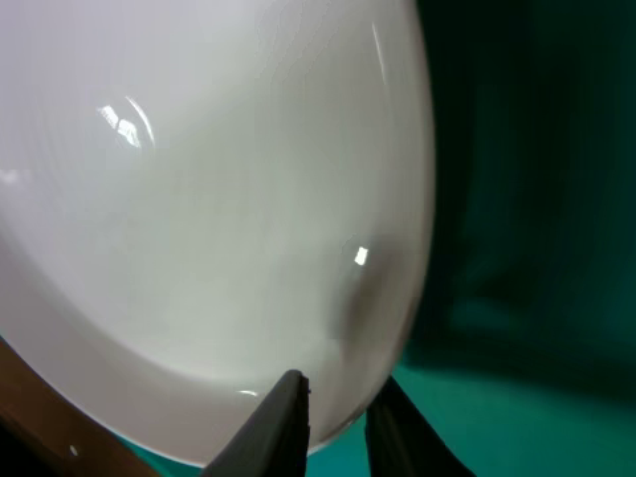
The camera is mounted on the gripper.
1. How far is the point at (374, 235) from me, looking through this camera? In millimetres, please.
~94mm.
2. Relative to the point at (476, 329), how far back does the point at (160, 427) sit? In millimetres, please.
~47mm.
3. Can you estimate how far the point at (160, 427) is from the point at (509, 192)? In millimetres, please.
~129mm.
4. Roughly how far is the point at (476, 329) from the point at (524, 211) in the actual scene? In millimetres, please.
~30mm.
